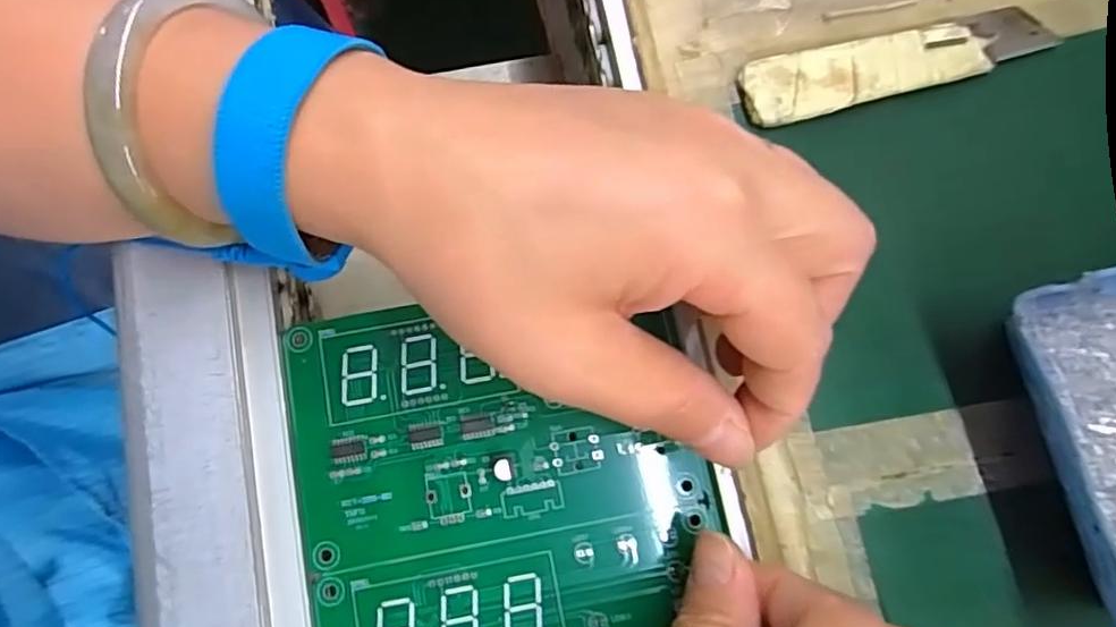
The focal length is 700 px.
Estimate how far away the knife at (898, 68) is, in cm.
22.6
